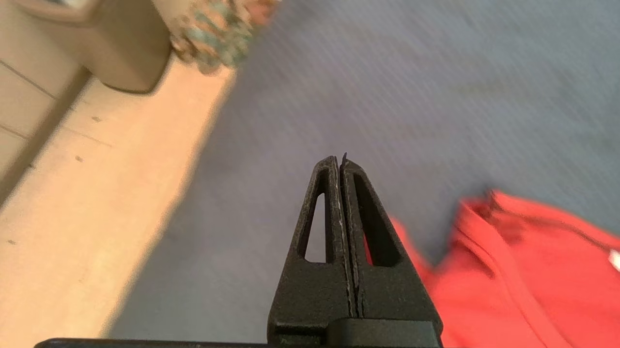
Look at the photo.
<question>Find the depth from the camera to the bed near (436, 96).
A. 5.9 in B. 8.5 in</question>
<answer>B</answer>
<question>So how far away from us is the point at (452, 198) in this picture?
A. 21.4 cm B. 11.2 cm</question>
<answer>A</answer>
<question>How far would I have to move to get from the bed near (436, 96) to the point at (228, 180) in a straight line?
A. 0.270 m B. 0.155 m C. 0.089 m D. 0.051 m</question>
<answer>B</answer>
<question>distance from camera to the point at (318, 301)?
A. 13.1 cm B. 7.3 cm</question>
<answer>B</answer>
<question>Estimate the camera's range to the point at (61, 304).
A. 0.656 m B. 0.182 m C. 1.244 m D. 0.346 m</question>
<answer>A</answer>
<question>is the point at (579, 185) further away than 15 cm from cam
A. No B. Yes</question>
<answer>B</answer>
